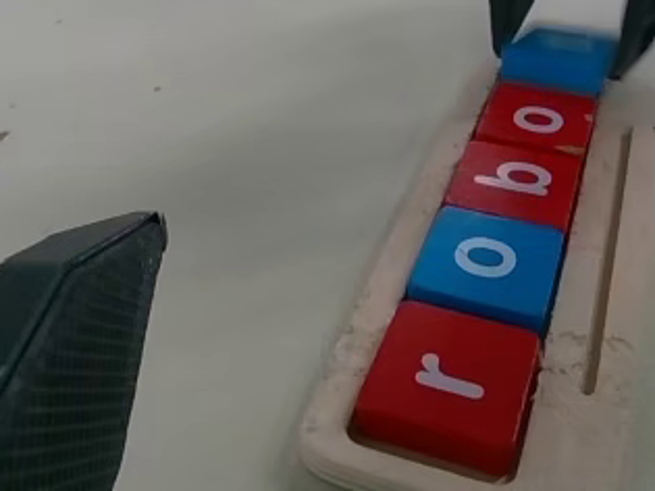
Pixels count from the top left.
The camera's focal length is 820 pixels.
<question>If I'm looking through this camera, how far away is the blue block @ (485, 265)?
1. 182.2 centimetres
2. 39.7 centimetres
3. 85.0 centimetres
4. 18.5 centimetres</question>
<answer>4. 18.5 centimetres</answer>
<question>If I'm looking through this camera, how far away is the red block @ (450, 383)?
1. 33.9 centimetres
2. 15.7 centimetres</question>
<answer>2. 15.7 centimetres</answer>
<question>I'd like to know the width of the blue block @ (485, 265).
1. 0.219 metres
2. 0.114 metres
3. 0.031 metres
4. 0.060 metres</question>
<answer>3. 0.031 metres</answer>
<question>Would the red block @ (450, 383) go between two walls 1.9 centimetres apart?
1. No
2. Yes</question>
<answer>1. No</answer>
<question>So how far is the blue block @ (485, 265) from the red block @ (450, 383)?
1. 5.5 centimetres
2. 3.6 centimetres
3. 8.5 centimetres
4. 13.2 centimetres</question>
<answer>2. 3.6 centimetres</answer>
